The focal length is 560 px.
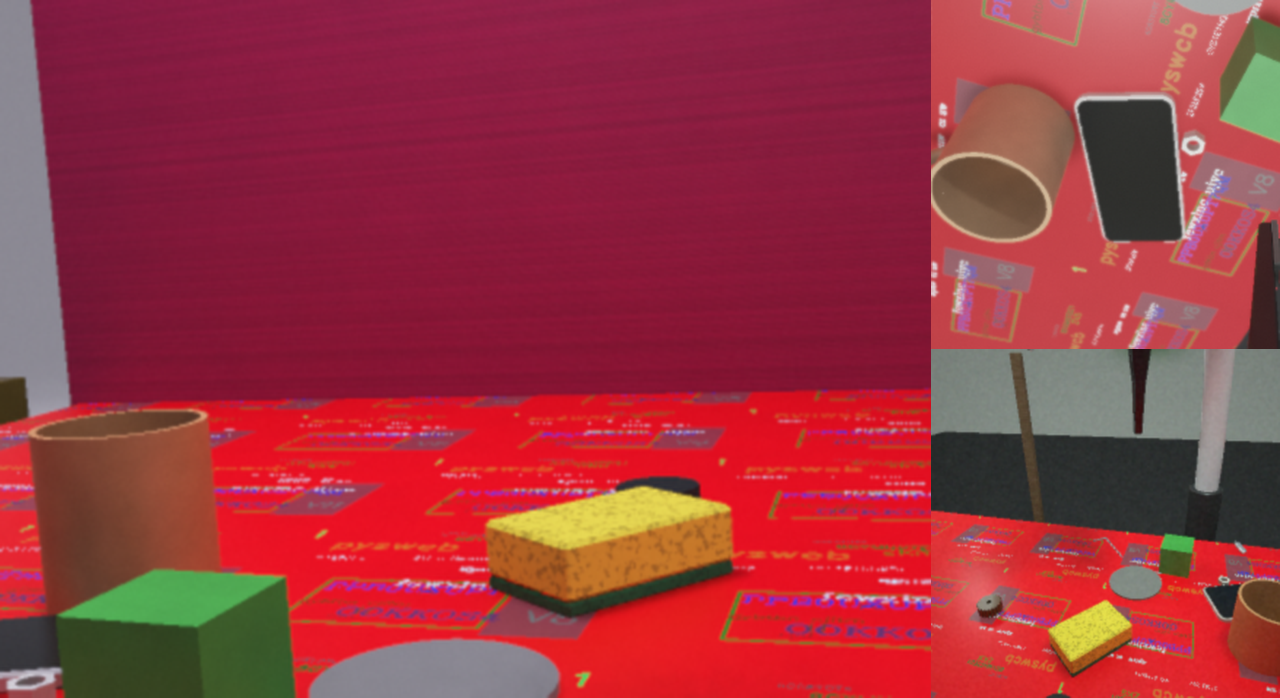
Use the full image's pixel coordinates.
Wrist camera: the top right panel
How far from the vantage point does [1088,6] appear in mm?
377

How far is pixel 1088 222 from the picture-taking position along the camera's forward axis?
0.503 m

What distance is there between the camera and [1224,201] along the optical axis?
1.526 feet

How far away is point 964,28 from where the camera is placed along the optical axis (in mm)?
402
